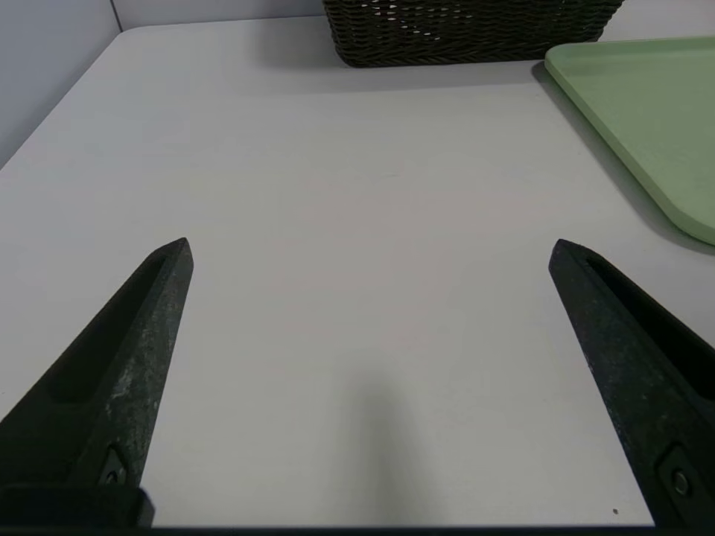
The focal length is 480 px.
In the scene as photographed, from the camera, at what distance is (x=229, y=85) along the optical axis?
424 mm

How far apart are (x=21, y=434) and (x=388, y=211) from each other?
0.795ft

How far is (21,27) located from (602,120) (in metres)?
0.461

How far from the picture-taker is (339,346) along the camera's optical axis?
0.727 feet

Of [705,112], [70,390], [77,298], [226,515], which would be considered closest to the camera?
[70,390]

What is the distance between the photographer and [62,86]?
0.437 meters

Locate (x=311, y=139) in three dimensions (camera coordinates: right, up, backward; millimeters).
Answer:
(-34, 95, -353)

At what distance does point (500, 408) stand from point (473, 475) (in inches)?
1.24

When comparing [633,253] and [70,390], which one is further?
[633,253]

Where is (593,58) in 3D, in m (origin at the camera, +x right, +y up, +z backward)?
(0.211, 0.188, -0.439)

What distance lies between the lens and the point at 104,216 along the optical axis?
293 millimetres

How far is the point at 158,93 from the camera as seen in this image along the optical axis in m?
0.417

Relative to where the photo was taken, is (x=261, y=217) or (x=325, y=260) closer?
(x=325, y=260)

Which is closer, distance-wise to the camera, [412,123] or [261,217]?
[261,217]

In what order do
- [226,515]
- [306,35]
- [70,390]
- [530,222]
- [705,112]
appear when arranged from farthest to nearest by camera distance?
[306,35] > [705,112] > [530,222] > [226,515] > [70,390]

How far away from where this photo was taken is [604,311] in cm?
9.9

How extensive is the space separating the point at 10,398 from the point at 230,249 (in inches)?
4.94

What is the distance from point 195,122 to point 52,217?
135mm

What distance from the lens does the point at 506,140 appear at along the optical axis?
34.7 cm

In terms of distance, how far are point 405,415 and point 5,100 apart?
390mm

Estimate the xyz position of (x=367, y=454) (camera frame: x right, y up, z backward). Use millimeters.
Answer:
(4, -72, -186)

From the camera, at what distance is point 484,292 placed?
24.5 centimetres

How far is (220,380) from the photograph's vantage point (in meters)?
0.209
